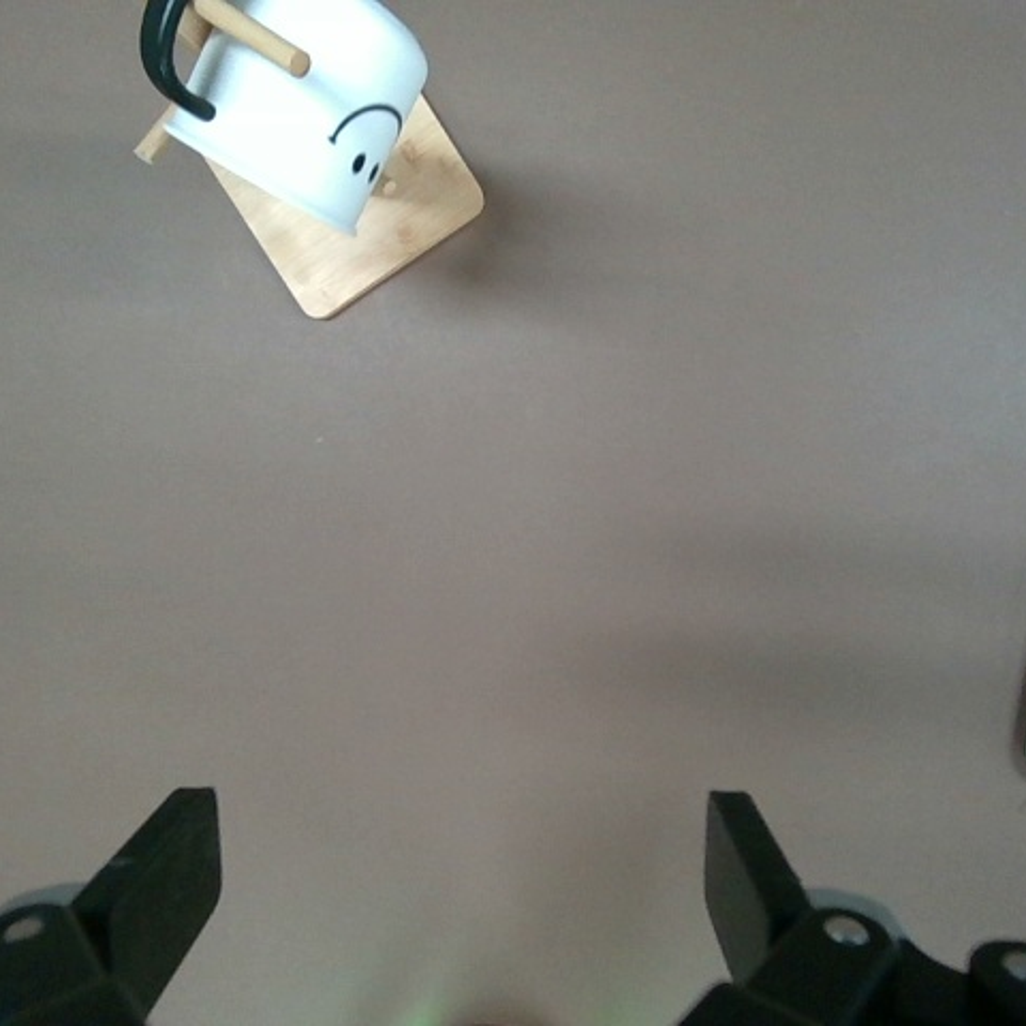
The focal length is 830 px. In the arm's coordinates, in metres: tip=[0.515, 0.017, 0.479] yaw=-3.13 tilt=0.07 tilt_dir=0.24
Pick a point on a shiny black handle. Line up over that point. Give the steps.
Shiny black handle: pixel (174, 86)
Spot straight below the gripper: (544, 537)
Offset right in the picture ≈ -0.123 m
Offset up in the picture ≈ 0.208 m
Picture right, in the arm's axes = (cos(yaw), sin(yaw)) = (cos(-3.13), sin(-3.13)) = (-1.000, -0.012)
Picture up, in the arm's axes = (-sin(yaw), cos(yaw)) = (0.012, -1.000)
Move = offset right × picture right + offset up × picture up = -0.123 × (-1.000, -0.012) + 0.208 × (0.012, -1.000) = (0.125, -0.207) m
Target = tip + move = (0.515, 0.017) + (0.125, -0.207) = (0.640, -0.190) m
Distance to move = √(0.125² + (-0.207)²) = 0.242 m
Lined up already (within 0.02 m)? 0.242 ≥ 0.02, so no
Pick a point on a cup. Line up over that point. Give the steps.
Cup: pixel (311, 137)
Spot straight below the gripper: (544, 537)
Offset right in the picture ≈ -0.080 m
Offset up in the picture ≈ 0.198 m
Picture right, in the arm's axes = (cos(yaw), sin(yaw)) = (cos(-3.13), sin(-3.13)) = (-1.000, -0.012)
Picture up, in the arm's axes = (-sin(yaw), cos(yaw)) = (0.012, -1.000)
Move = offset right × picture right + offset up × picture up = -0.080 × (-1.000, -0.012) + 0.198 × (0.012, -1.000) = (0.082, -0.197) m
Target = tip + move = (0.515, 0.017) + (0.082, -0.197) = (0.597, -0.180) m
Distance to move = √(0.082² + (-0.197)²) = 0.213 m
Lined up already (within 0.02 m)? 0.213 ≥ 0.02, so no
